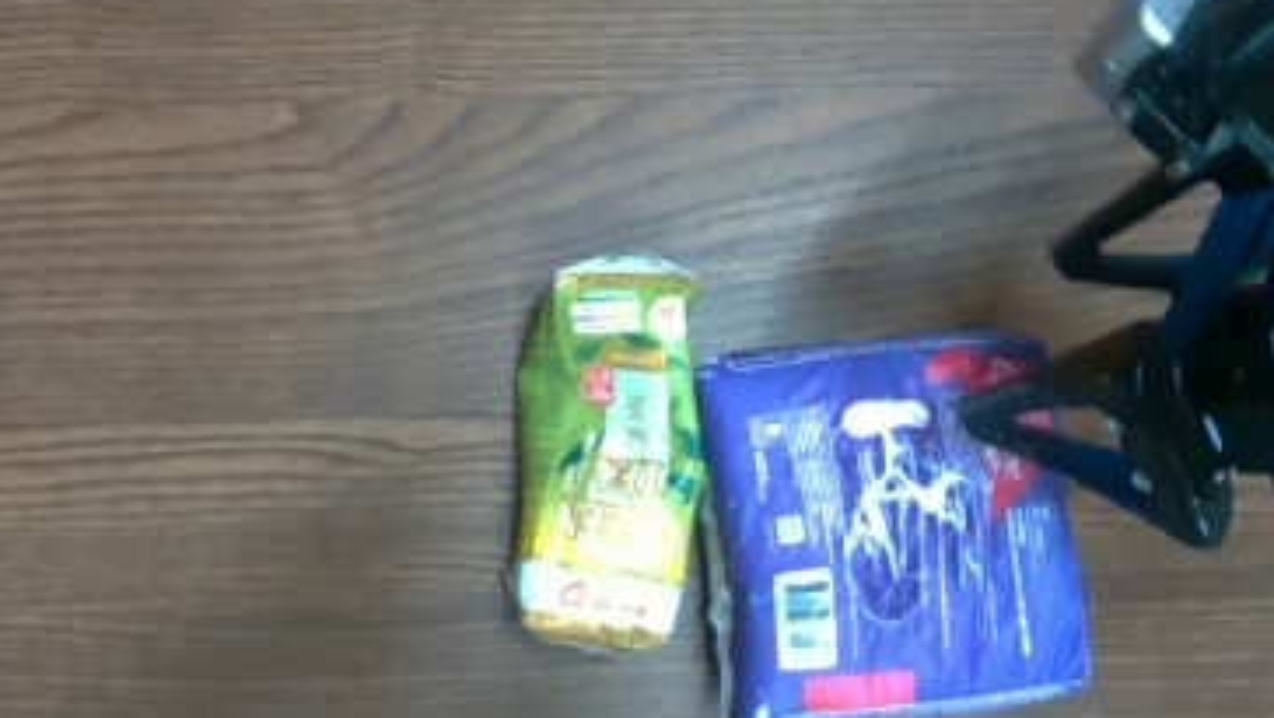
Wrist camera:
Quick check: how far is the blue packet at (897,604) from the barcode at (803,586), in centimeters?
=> 3.2 centimeters
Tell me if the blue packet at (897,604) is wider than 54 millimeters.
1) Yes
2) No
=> 1
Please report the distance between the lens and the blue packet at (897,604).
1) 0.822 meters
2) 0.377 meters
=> 2
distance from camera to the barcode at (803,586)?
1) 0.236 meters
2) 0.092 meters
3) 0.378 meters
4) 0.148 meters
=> 3
